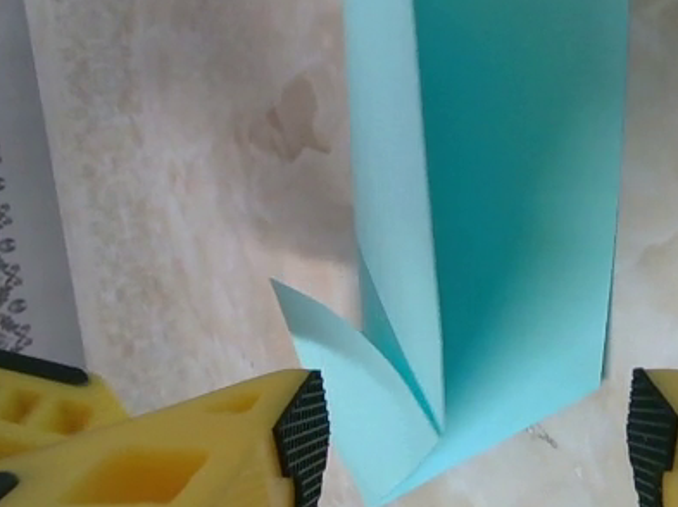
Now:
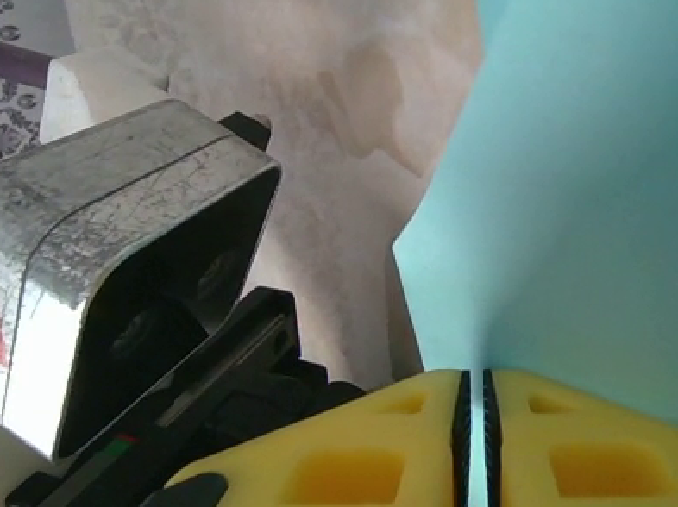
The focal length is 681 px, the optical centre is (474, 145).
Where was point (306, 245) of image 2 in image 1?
[260, 254]
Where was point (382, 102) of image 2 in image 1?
[305, 113]
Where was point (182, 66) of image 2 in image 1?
[163, 157]
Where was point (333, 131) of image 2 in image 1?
[277, 150]
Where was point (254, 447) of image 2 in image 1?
on the gripper
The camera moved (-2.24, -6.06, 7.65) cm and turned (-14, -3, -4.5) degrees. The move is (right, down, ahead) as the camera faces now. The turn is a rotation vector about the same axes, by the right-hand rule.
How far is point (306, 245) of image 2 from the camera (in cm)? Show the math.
Same point in image 1: (260, 254)
Lens distortion: small
With the camera's turn undone = (260, 254) rotated by (14, 3, 4.5) degrees = (299, 71)
Shift in y = 71 - 245 = -174 px
Pixels from centre = 71 - 145 = -74 px
Depth = (focal length × move down - pixels from centre × move ahead) / shift = (681 × (-6.06) - (-74) × 7.65) / (-174) = (-4126.86 - (-566.1)) / (-174) = -3560.76 / (-174) = 20.5 cm
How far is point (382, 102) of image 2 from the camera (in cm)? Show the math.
Same point in image 1: (305, 113)
Lens distortion: small
With the camera's turn undone = (305, 113) rotated by (14, 3, 4.5) degrees = (346, -70)
Shift in y = -70 - 102 = -172 px
Pixels from centre = -70 - 145 = -215 px
Depth = (focal length × move down - pixels from centre × move ahead) / shift = (681 × (-6.06) - (-215) × 7.65) / (-172) = (-4126.86 - (-1644.75)) / (-172) = -2482.11 / (-172) = 14.4 cm
